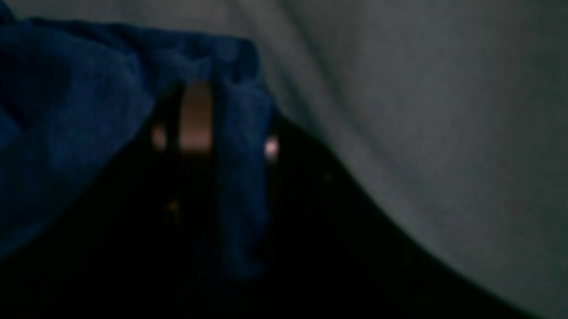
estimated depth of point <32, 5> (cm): 17.5
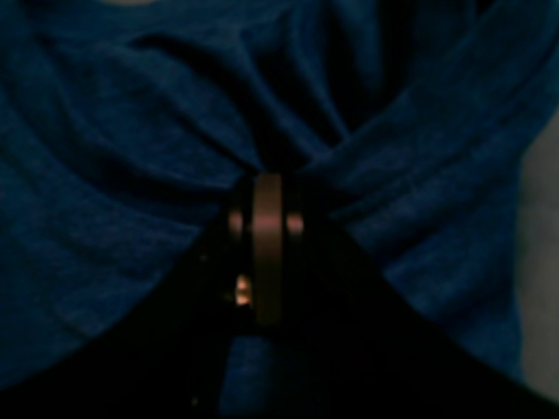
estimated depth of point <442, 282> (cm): 9.9
